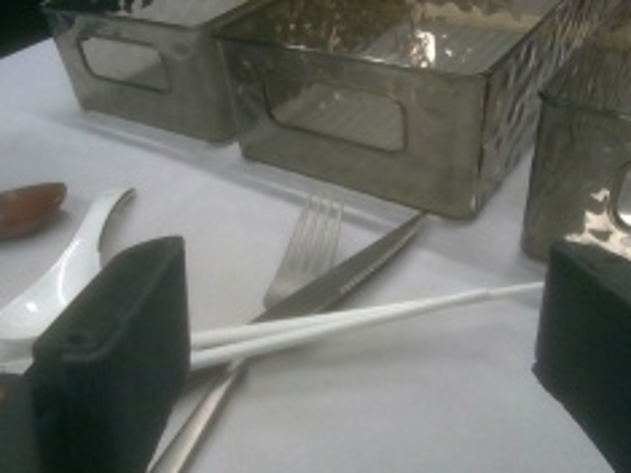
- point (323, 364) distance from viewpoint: 0.23 metres
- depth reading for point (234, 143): 0.37 metres
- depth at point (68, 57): 0.41 metres
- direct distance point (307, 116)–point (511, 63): 0.10 metres
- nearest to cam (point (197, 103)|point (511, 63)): point (511, 63)
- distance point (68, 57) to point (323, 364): 0.31 metres
